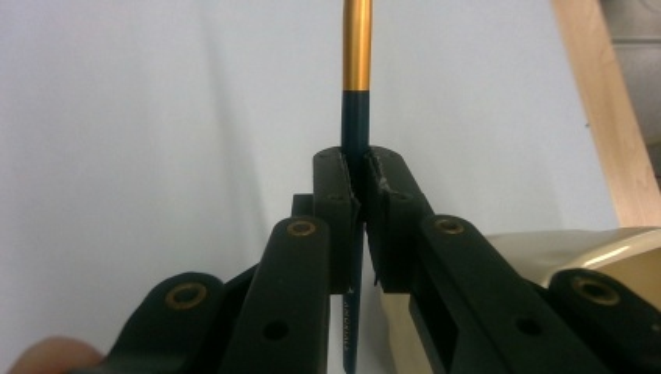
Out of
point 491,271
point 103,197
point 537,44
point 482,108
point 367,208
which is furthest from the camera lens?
point 537,44

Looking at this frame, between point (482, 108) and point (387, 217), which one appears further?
point (482, 108)

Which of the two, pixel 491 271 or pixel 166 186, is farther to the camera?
pixel 166 186

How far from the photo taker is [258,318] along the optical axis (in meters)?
0.051

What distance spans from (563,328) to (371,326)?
0.520ft

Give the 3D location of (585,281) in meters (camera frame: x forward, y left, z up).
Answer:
(0.062, -0.047, -0.017)

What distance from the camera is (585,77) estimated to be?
315 mm

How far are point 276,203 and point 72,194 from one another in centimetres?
9.9

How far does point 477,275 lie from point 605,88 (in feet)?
1.217

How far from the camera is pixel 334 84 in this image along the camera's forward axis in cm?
21.5

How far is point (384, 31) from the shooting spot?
0.769ft

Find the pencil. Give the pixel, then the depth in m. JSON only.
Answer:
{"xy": [357, 47], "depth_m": 0.091}

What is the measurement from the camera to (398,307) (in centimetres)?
18.0

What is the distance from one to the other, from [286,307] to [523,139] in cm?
25.9

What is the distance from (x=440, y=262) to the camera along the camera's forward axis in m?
0.064

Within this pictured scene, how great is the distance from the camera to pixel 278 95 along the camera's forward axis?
20.3 cm

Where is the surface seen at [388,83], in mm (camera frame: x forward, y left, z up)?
(228, -40, 70)

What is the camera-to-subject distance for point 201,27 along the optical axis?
197mm
